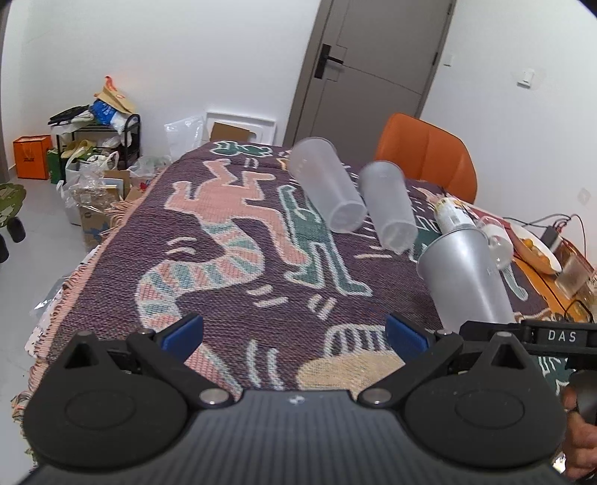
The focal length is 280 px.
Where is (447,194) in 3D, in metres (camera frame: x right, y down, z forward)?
(0.390, -0.143, 0.630)

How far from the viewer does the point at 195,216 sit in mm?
313

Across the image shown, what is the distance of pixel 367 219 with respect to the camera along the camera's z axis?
41.2 cm

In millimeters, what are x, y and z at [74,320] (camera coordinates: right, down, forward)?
(-182, 58, 169)

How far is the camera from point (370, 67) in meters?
1.404

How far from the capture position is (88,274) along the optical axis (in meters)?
0.216

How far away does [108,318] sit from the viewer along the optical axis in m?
0.181

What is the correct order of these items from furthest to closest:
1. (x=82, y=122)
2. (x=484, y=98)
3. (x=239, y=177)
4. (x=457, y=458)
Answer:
(x=82, y=122) → (x=484, y=98) → (x=239, y=177) → (x=457, y=458)

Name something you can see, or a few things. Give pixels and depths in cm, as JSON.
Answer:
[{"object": "orange chair", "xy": [429, 153], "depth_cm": 87.6}, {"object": "patterned tablecloth", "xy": [231, 268], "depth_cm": 26.1}]

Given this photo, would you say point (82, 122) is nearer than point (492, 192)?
No

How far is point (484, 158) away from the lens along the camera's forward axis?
106.3 cm

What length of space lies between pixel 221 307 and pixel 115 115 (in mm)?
1653

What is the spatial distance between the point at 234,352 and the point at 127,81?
188.5 centimetres

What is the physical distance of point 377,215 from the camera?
36.4cm

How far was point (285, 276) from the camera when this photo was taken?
0.903ft

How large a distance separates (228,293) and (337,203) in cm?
17.4

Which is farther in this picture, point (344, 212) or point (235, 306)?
point (344, 212)

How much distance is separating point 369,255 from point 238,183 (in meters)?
0.219
